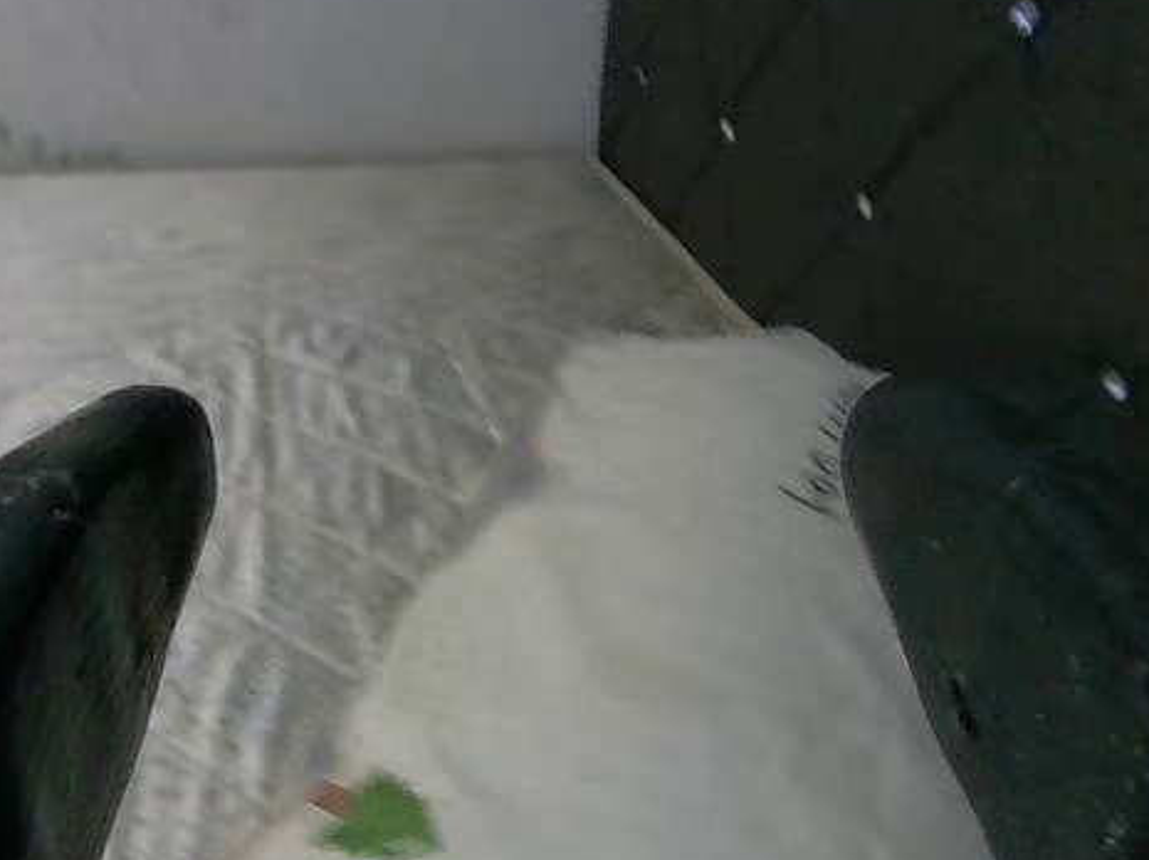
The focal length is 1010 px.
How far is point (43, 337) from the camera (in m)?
0.945
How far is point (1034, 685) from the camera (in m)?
0.071
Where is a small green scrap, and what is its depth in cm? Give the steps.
Position in the image: (386, 816)
Endpoints: (329, 816), (431, 816)
Span in pixels = 431 - 329 = 102 px
Physical span ≈ 4.0 cm
Distance from the camera = focal length · physical span / span in pixels = 1010 · 4.0 / 102 = 39.6 cm
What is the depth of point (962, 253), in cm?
69.3
